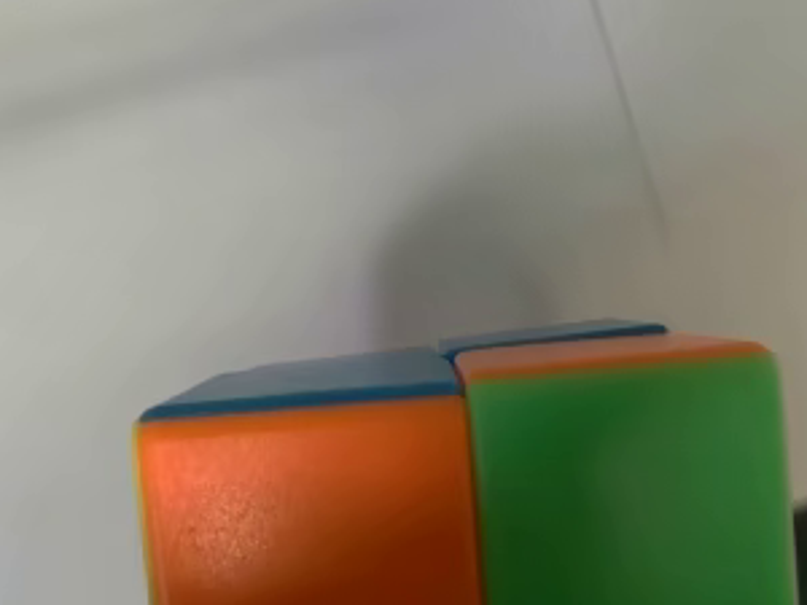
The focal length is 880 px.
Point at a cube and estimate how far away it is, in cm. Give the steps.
Position in the image: (628, 420)
Endpoints: (480, 522), (785, 490)
Size in pixels = sqrt((785 - 480)^2 + (522 - 490)^2) = 307 px
Real size ≈ 2.7 cm
Distance from the camera = focal length * real size / size in pixels = 880 * 2.7 / 307 = 7.7 cm
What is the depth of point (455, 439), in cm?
7.6
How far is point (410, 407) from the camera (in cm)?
7.6
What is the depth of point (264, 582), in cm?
7.5
